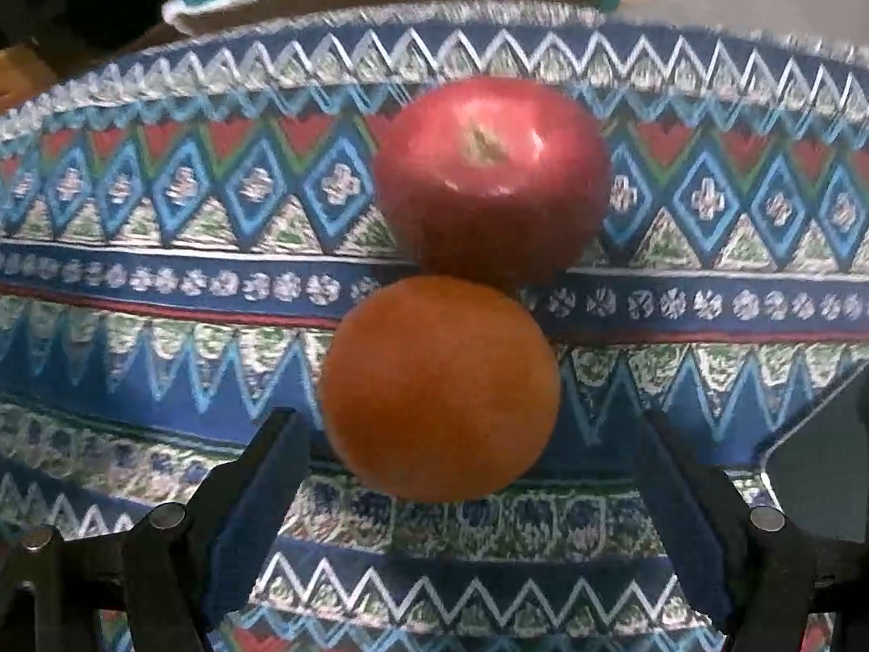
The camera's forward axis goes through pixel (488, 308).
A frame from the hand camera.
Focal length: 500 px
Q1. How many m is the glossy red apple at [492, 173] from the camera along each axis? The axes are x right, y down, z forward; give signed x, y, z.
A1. (0.006, -0.030, 0.126)

